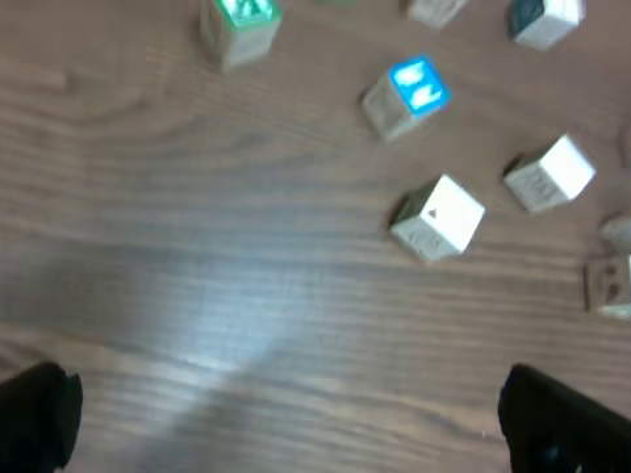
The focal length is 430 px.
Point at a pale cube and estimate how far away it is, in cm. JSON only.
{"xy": [439, 217], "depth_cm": 21.7}
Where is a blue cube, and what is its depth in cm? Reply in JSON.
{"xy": [406, 95], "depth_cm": 23.1}
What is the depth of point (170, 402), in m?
0.187
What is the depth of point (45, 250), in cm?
18.8
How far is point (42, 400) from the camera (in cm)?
8.6
